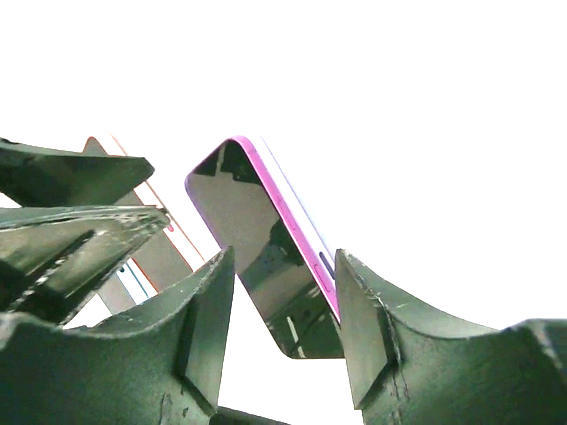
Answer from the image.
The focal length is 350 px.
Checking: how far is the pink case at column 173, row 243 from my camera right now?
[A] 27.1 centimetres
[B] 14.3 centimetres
A
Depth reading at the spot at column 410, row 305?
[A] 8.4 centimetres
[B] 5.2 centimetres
A
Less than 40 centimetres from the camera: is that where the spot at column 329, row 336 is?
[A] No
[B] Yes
B
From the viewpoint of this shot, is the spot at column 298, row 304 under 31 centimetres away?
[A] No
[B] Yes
B
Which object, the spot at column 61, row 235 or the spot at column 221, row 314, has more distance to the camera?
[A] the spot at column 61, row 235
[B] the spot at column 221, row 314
A
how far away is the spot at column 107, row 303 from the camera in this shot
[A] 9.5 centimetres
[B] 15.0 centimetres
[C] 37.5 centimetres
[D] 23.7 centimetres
C
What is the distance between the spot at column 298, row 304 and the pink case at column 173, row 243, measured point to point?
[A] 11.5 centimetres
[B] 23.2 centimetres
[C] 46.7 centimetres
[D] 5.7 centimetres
A
